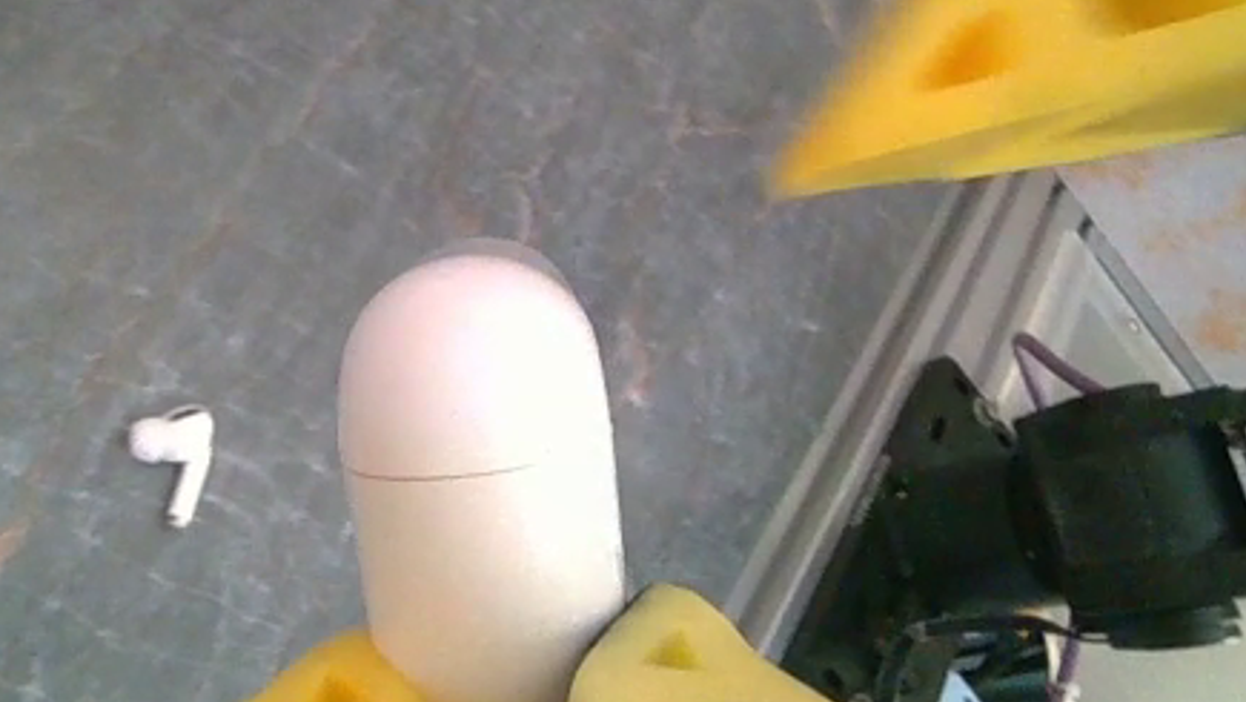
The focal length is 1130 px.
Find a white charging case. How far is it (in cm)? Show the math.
Pixel: (479, 485)
Edge pixels: (357, 537), (618, 498)
Size in pixels = √((618 - 357)² + (537 - 498)²) = 264 px
Physical size ≈ 2.0 cm
Depth = focal length × physical size / size in pixels = 1130 × 2.0 / 264 = 8.6 cm
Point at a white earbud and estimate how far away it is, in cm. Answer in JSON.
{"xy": [181, 442], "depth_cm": 31.4}
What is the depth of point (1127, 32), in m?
0.083
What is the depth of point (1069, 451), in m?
0.389
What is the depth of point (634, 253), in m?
0.457
